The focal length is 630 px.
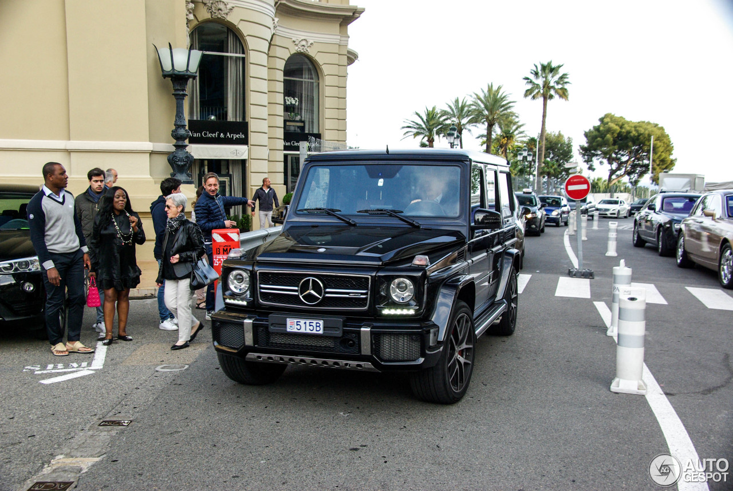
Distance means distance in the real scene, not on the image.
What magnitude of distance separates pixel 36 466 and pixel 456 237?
11.5 feet

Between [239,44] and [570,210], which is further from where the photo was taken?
[570,210]

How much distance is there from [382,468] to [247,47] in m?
19.5

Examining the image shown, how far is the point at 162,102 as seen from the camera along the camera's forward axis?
14320 mm

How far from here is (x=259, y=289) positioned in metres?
4.80

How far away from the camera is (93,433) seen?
450 cm

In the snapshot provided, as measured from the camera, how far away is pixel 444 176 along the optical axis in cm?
586

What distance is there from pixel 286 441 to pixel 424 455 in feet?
3.10

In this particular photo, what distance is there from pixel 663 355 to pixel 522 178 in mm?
43200

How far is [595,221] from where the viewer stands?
30734 mm

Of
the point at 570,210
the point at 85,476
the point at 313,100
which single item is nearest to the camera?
the point at 85,476

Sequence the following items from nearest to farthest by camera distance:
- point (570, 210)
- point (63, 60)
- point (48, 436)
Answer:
point (48, 436) → point (63, 60) → point (570, 210)

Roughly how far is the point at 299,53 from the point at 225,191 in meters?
7.41

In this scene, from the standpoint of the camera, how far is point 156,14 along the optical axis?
554 inches

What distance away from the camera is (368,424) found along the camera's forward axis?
4652 millimetres

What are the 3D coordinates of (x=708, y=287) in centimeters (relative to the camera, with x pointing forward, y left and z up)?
(1197, -645, -79)

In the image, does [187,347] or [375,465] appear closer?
[375,465]

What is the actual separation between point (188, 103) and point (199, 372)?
16198 millimetres

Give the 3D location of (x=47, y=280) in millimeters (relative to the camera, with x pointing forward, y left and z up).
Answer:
(6621, 3329, -365)

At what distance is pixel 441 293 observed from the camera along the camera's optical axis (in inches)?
186

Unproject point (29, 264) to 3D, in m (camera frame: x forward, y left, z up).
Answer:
(6.93, 3.68, -0.21)

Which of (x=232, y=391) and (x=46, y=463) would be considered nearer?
(x=46, y=463)

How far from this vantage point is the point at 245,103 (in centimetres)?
2180
